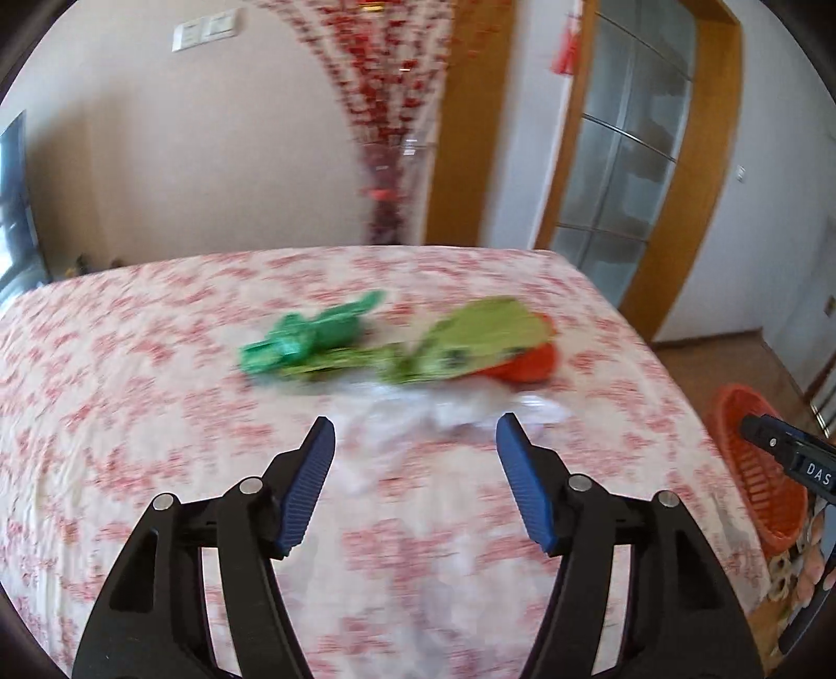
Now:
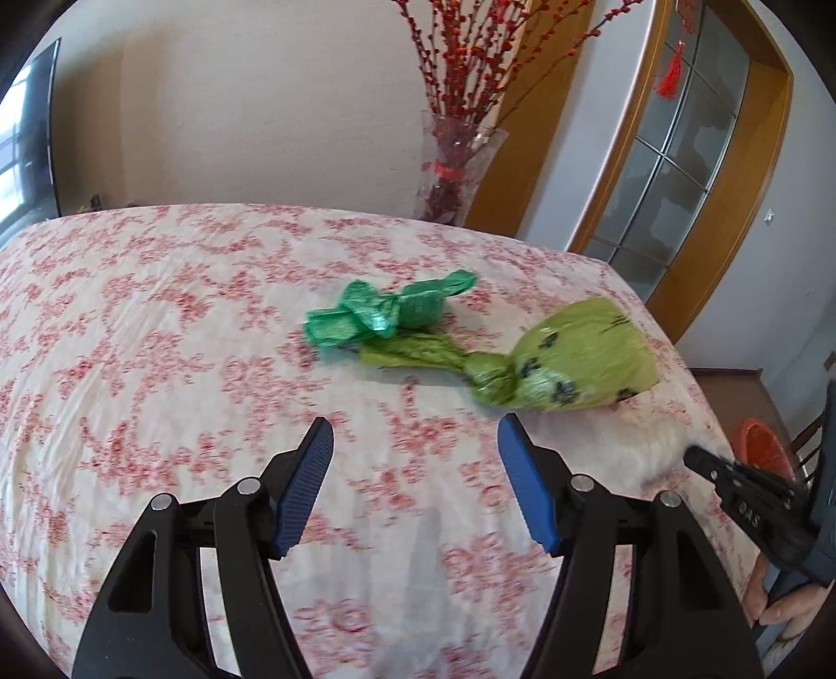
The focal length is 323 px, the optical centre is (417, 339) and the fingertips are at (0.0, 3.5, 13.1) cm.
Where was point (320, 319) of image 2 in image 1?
[250, 351]
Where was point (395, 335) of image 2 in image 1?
[310, 356]
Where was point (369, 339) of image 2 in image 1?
[290, 363]
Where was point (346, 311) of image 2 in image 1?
[268, 342]
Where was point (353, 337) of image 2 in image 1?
[274, 362]
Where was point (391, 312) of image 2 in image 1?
[302, 339]
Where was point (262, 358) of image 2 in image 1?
[211, 388]
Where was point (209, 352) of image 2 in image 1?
[174, 389]
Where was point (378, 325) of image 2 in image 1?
[288, 350]
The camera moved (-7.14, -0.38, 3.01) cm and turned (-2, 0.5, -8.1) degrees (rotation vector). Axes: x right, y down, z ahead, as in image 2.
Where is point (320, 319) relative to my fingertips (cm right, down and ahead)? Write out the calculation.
Same point in image 1: (250, 351)
Lens distortion: too large to triangulate
Depth ≈ 20.0 cm
Right of the camera ≈ -6.2 cm
Down from the camera ≈ -1.3 cm
From the fingertips = (right, down, depth) - fingertips = (-6.2, -1.3, 20.0) - (0.0, 3.5, 13.1) = (-6.2, -4.8, 6.9) cm
Between the fingers? no
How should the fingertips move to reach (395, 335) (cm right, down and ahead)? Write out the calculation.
Same point in image 1: (310, 356)
Lens distortion: small
Corrected for the turn = (310, 356) rotated by (2, -0.5, 8.1) degrees = (306, 329)
Disparity in x = 306 - 395 = -89 px
Pixels from centre = 306 - 417 = -111 px
Depth = (focal length · move right - pixels from centre · move ahead) / disparity = (323 · (-7.14) - (-111) · 3.01) / (-89) = (-2306.22 - (-334.11)) / (-89) = -1972.11 / (-89) = 22.2 cm
Right of the camera = (x - centre x) · depth / focal length = (395 - 417) · 22.2 / 323 = -1.5 cm
Down from the camera = (y - centre y) · depth / focal length = (335 - 339) · 22.2 / 323 = -0.3 cm
From the fingertips = (right, down, depth) - fingertips = (-1.5, -0.3, 22.2) - (0.0, 3.5, 13.1) = (-1.5, -3.8, 9.1) cm
Between the fingers? no
